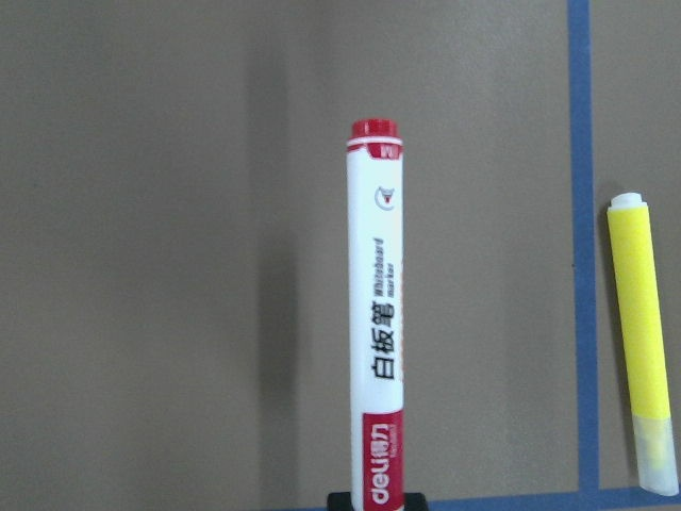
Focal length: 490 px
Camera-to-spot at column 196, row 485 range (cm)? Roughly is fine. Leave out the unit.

20

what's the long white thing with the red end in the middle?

it's a deli whiteboard marker.

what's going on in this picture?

a white and red whiteboard marker is seen up close over a grayish surface with blue lines, with a yellow stick-like object with pale ends off to the right.

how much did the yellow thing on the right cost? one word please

unknown

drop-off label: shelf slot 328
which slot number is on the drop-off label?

slot 328

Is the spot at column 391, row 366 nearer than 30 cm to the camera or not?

Yep.

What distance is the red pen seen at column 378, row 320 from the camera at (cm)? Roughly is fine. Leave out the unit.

13

